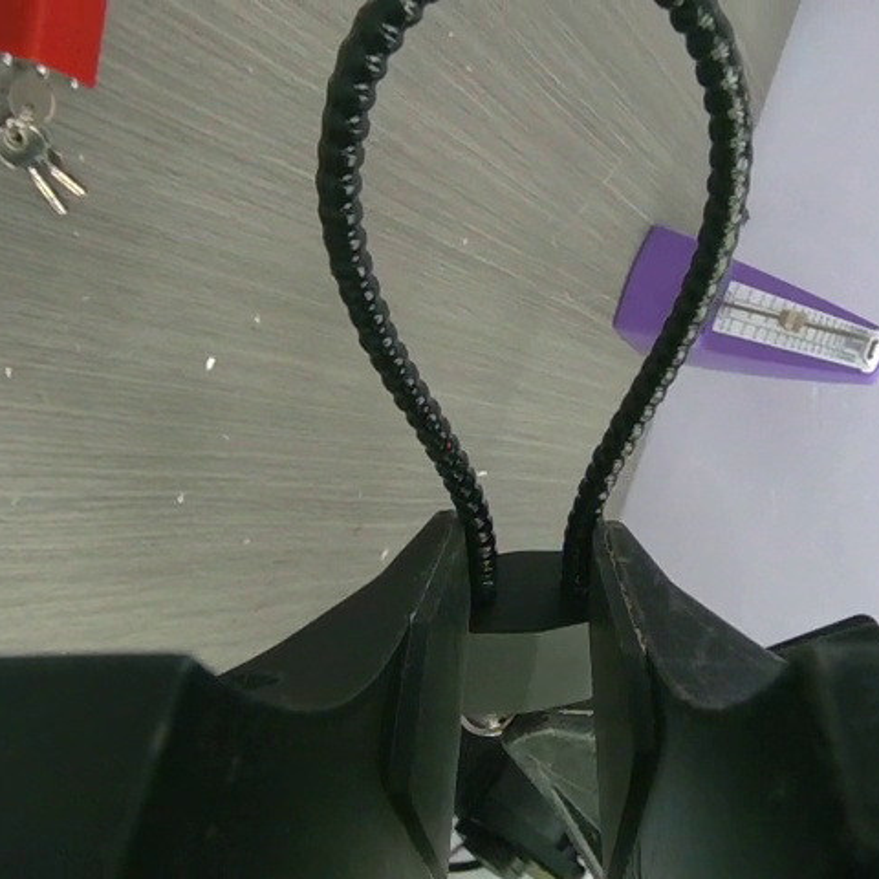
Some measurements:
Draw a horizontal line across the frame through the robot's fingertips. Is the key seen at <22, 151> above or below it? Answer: above
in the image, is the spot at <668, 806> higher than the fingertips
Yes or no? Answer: no
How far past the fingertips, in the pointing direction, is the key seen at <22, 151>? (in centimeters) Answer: around 15.4 cm
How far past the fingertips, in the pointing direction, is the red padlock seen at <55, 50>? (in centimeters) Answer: around 15.7 cm
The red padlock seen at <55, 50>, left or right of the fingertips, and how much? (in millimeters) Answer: left 140 mm
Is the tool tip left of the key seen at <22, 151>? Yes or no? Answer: no
